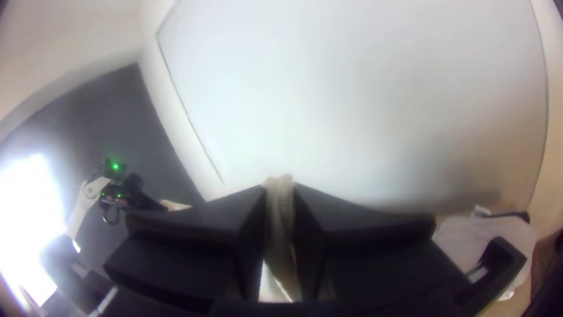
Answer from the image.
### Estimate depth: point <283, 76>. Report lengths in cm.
72.5 cm

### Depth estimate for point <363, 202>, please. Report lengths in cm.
79.6 cm

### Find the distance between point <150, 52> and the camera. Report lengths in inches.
45.9 in

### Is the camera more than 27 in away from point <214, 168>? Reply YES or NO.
YES

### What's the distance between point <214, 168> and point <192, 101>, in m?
0.499 m

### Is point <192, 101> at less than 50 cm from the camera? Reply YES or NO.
NO

